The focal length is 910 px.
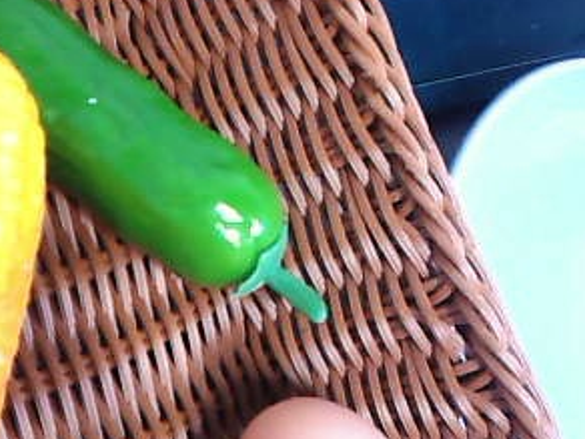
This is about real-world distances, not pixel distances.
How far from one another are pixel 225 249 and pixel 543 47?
194 mm

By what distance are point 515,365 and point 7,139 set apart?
0.123 meters

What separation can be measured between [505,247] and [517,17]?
0.090m

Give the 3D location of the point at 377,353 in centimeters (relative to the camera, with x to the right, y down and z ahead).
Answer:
(2.1, 3.3, 22.4)

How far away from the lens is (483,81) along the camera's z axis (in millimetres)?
322

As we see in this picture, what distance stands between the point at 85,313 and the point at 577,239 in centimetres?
19.3

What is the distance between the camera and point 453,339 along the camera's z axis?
8.47 inches

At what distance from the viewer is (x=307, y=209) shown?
0.226 metres

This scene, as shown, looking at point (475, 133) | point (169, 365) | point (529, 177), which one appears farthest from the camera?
point (529, 177)

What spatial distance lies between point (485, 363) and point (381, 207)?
4.4 cm

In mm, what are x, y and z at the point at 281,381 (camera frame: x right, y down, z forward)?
(-3, 42, 234)

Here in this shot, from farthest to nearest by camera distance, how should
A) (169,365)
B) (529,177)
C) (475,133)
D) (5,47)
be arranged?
(529,177) > (475,133) > (169,365) > (5,47)

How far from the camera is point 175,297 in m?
0.228

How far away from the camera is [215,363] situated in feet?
0.751

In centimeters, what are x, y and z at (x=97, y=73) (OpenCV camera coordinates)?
(-4.3, -3.2, 20.0)

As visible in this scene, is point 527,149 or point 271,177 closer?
point 271,177

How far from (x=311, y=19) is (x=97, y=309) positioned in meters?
0.086

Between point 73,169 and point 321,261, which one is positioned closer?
point 73,169

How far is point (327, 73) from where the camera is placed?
22.1cm

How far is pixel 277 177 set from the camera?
23.0cm

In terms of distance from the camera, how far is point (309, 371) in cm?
23.2

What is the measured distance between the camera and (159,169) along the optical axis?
0.198 m

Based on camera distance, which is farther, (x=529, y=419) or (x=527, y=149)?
(x=527, y=149)
